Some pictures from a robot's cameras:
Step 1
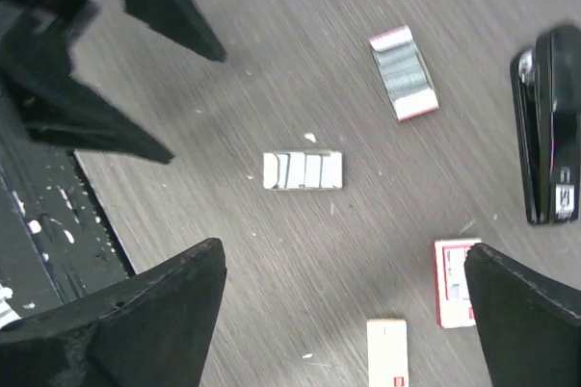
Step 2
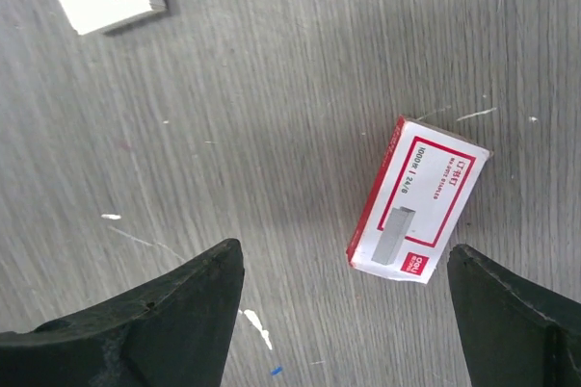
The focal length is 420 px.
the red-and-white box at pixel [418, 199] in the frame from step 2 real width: 3.8cm.
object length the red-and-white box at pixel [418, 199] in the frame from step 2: 6.8cm.
